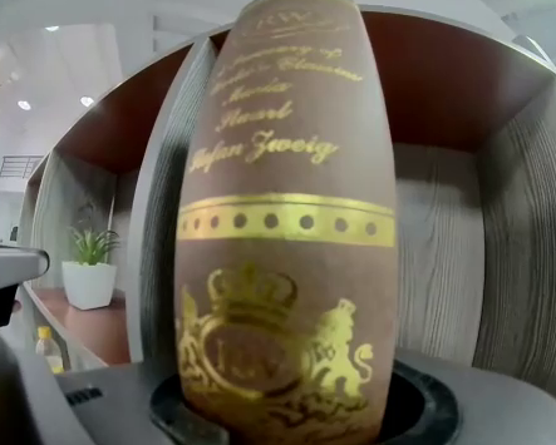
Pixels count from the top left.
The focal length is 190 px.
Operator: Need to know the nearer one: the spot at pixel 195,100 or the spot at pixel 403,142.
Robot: spot at pixel 195,100
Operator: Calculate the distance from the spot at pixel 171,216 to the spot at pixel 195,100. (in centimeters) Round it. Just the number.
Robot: 7
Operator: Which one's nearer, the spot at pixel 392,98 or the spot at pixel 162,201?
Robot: spot at pixel 162,201
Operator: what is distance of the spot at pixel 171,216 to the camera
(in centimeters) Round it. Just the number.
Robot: 9
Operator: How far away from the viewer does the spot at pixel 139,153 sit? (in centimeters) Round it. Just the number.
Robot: 25
